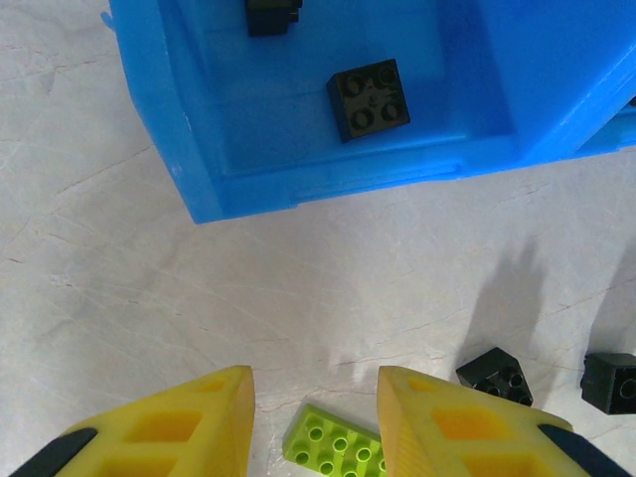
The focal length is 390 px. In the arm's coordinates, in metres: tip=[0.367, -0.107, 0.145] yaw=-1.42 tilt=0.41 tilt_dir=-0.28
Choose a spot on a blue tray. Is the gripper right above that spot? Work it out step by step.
Blue tray: pixel (513, 81)
Where the gripper would land: (272, 285)
Gap right in the image ≈ 0.097 m
Gap up in the image ≈ 0.094 m
Image right, in the arm's axes = (cos(yaw), sin(yaw)) = (cos(-1.42), sin(-1.42)) = (0.150, -0.989)
Image up, in the arm's axes = (-sin(yaw), cos(yaw)) = (0.989, 0.150)
Move = gap right × image right + gap up × image up = 0.097 × (0.150, -0.989) + 0.094 × (0.989, 0.150) = (0.108, -0.082) m
New position = tip + move = (0.367, -0.107) + (0.108, -0.082) = (0.475, -0.189) m
Length of the move = √(0.108² + (-0.082)²) = 0.136 m
Lined up (within 0.02 m)? 0.136 ≥ 0.02, so no
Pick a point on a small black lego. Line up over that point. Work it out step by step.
Small black lego: pixel (368, 98)
Where the gripper would land: (272, 285)
Gap right in the image ≈ 0.046 m
Gap up in the image ≈ 0.095 m
Image right, in the arm's axes = (cos(yaw), sin(yaw)) = (cos(-1.42), sin(-1.42)) = (0.150, -0.989)
Image up, in the arm's axes = (-sin(yaw), cos(yaw)) = (0.989, 0.150)
Move = gap right × image right + gap up × image up = 0.046 × (0.150, -0.989) + 0.095 × (0.989, 0.150) = (0.101, -0.031) m
New position = tip + move = (0.367, -0.107) + (0.101, -0.031) = (0.468, -0.138) m
Length of the move = √(0.101² + (-0.031)²) = 0.106 m
Already lined up (within 0.02 m)? 0.106 ≥ 0.02, so no
